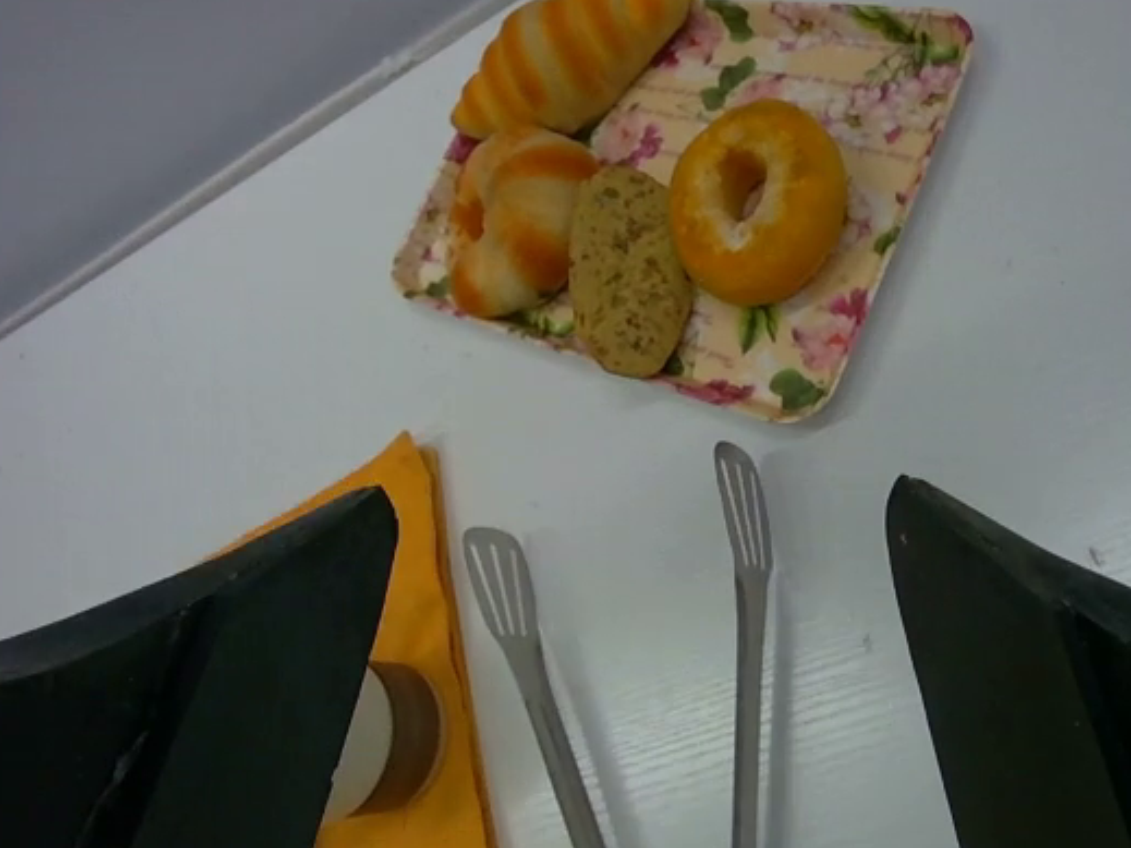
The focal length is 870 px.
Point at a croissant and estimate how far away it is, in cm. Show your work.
Position in the image: (565, 57)
Opposite edges: (514, 8), (619, 97)
Size in the image = √((619 - 514)² + (97 - 8)²) = 138 px
True size ≈ 7.4 cm
Distance from the camera = focal length × true size / size in the image = 870 × 7.4 / 138 = 46.7 cm
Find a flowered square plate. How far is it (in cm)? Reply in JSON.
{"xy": [874, 70], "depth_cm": 41.9}
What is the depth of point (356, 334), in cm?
53.0
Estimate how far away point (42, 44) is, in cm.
56.2
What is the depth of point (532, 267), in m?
0.436
